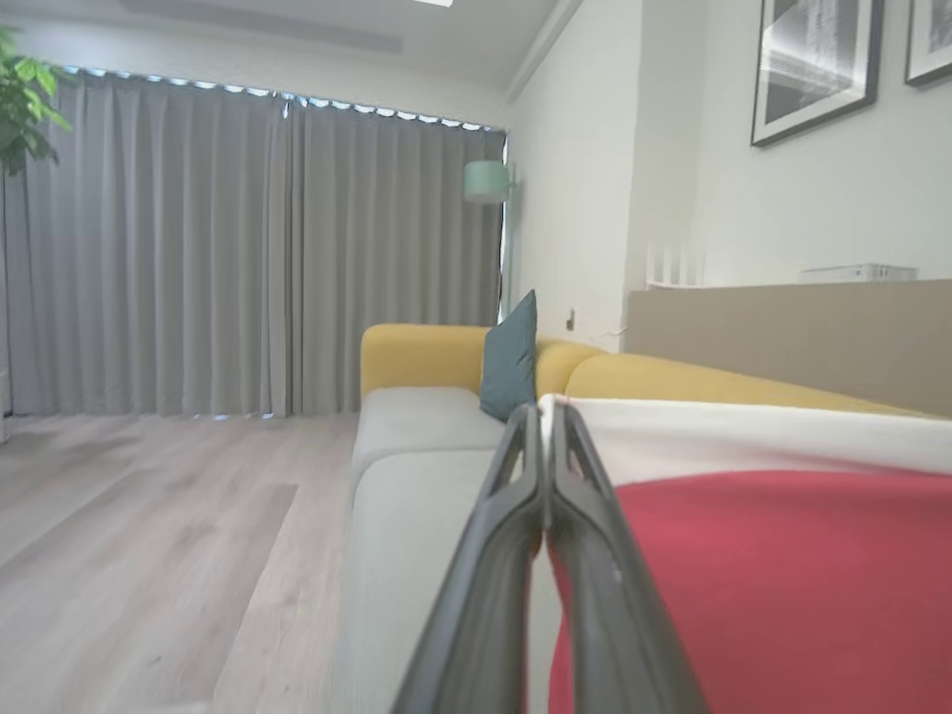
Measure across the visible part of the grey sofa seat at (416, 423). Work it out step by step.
Real size ~ 49.7 cm
Edges: (356, 438), (478, 409)
Size in pixels = sqrt((478 - 356)**2 + (438 - 409)**2) = 125 px
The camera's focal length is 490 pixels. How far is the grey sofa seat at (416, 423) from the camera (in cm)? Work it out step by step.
Distance = focal length * real size / size in pixels = 490 * 49.7 / 125 = 194.8 cm
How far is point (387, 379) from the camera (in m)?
2.626
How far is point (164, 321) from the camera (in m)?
2.975
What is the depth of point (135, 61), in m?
2.700
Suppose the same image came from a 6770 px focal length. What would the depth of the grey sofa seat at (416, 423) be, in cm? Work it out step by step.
Distance = focal length * real size / size in pixels = 6770 * 49.7 / 125 = 2691.8 cm
